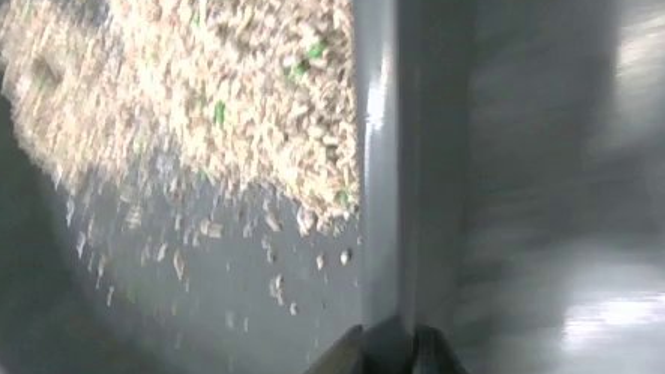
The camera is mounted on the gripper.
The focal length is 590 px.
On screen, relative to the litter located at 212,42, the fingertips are lower.
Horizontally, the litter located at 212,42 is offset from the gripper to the left.
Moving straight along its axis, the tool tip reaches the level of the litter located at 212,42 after 92 mm.
